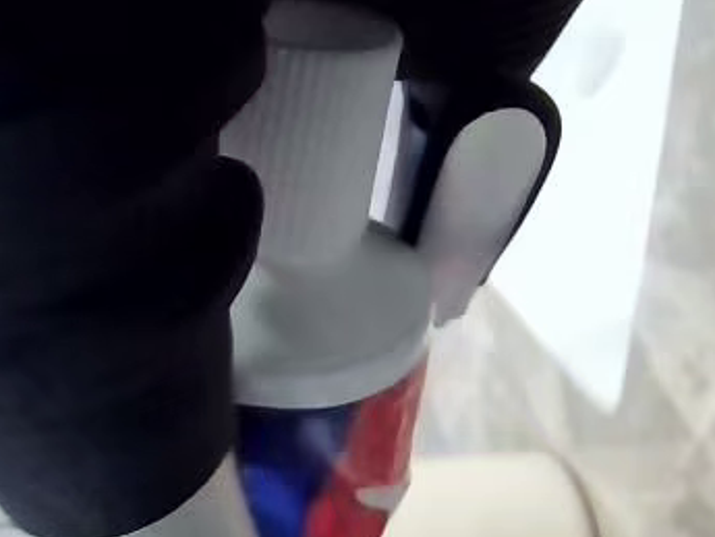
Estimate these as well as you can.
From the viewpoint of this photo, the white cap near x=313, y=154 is 8 centimetres away.
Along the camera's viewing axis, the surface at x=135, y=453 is 6 centimetres out.
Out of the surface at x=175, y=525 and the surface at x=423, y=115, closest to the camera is the surface at x=175, y=525.
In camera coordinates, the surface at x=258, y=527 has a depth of 10 centimetres.
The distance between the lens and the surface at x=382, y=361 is 10 centimetres.
